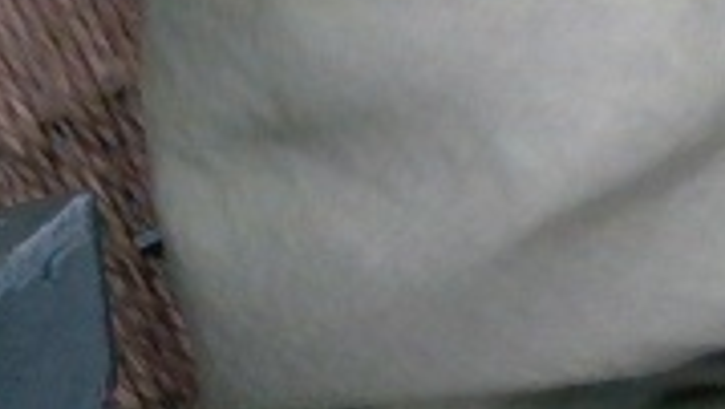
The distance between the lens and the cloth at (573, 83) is 0.089 meters.
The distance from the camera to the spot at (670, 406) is 0.087 meters.
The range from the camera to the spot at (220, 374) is 0.097 meters.
